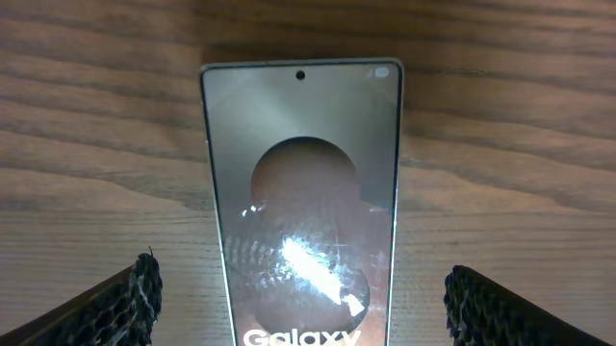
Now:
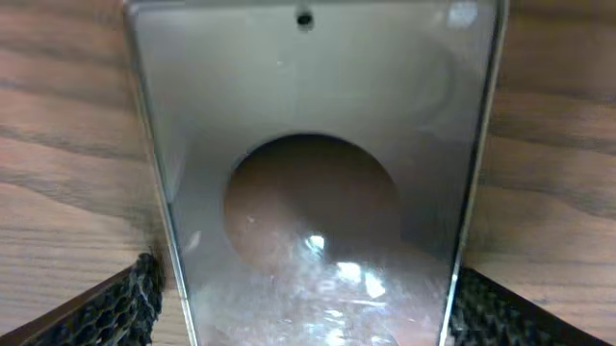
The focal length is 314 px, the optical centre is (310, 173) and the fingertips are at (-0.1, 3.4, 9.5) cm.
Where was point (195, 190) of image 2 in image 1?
[233, 176]
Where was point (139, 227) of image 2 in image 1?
[188, 206]
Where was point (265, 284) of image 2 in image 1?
[276, 238]
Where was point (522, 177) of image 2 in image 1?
[429, 161]
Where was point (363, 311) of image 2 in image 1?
[340, 252]
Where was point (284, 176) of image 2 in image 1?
[286, 164]
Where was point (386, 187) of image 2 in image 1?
[347, 169]
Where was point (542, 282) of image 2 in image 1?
[452, 229]
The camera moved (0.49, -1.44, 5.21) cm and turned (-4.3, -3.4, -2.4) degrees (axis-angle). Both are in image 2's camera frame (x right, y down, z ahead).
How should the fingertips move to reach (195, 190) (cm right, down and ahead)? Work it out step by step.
Match in image 1: (233, 176)
Lens distortion: small
With the camera's turn undone = (233, 176) rotated by (4.3, 3.4, 2.4) degrees = (253, 150)
Disparity in x = 253 - 195 = 58 px
Pixels from centre = 253 - 310 = -57 px
Depth = (focal length * move right - pixels from centre * move ahead) / disparity = (314 * 0.49 - (-57) * 5.21) / 58 = (153.86 - (-296.97)) / 58 = 450.83 / 58 = 7.8 cm
Right of the camera = (x - centre x) * depth / focal length = (195 - 310) * 7.8 / 314 = -2.9 cm
Down from the camera = (y - centre y) * depth / focal length = (190 - 173) * 7.8 / 314 = 0.4 cm
Offset = (right, down, depth) - fingertips = (-2.9, 0.4, 7.8) - (-0.1, 3.4, 9.5) = (-2.8, -3.0, -1.7) cm
Between the fingers? no
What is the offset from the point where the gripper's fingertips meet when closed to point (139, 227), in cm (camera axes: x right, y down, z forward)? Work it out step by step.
Match in image 1: (188, 206)
Lens distortion: small
With the camera's turn undone = (188, 206) rotated by (4.3, 3.4, 2.4) degrees = (209, 177)
Disparity in x = 209 - 139 = 70 px
Pixels from centre = 209 - 310 = -101 px
Depth = (focal length * move right - pixels from centre * move ahead) / disparity = (314 * 0.49 - (-101) * 5.21) / 70 = (153.86 - (-526.21)) / 70 = 680.07 / 70 = 9.7 cm
Right of the camera = (x - centre x) * depth / focal length = (139 - 310) * 9.7 / 314 = -5.3 cm
Down from the camera = (y - centre y) * depth / focal length = (227 - 173) * 9.7 / 314 = 1.7 cm
Offset = (right, down, depth) - fingertips = (-5.3, 1.7, 9.7) - (-0.1, 3.4, 9.5) = (-5.2, -1.7, 0.2) cm
Between the fingers? no
